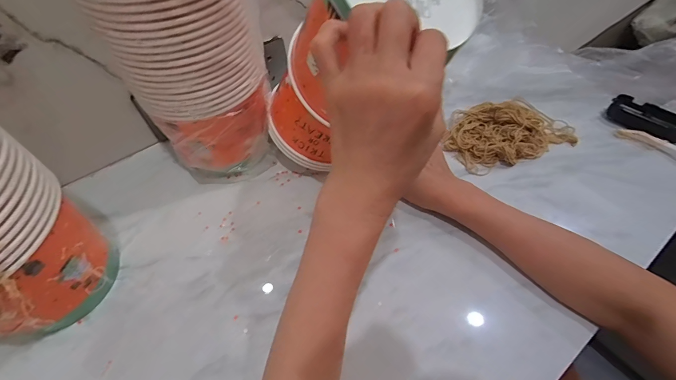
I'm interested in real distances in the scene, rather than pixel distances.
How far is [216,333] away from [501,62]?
632mm

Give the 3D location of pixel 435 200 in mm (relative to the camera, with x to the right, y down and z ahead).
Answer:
(128, 14, 425)

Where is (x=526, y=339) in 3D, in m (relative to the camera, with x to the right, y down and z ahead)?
(0.212, 0.168, 0.363)

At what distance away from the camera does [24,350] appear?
36.4 centimetres

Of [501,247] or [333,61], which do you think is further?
[501,247]

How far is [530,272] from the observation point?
1.276ft

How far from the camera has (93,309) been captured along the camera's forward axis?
391 millimetres

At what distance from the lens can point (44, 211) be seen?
0.306 metres

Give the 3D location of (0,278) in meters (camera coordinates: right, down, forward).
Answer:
(-0.282, 0.074, 0.270)

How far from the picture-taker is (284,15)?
1.746 ft

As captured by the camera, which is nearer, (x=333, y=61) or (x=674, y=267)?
(x=333, y=61)

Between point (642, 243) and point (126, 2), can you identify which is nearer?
point (126, 2)

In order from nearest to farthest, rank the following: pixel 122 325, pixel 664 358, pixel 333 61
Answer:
pixel 333 61 < pixel 664 358 < pixel 122 325

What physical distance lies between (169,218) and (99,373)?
0.631ft

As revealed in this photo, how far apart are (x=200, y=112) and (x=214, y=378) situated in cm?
29.6

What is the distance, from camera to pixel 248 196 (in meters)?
0.480

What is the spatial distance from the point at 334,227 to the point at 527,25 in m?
0.682

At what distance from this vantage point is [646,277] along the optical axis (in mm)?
333

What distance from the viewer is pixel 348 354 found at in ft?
1.152

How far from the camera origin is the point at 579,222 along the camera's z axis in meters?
0.438

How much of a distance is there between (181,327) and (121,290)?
9.7 centimetres

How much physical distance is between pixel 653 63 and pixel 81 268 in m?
0.947

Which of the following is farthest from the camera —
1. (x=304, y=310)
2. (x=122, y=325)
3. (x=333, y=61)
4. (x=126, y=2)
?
(x=122, y=325)
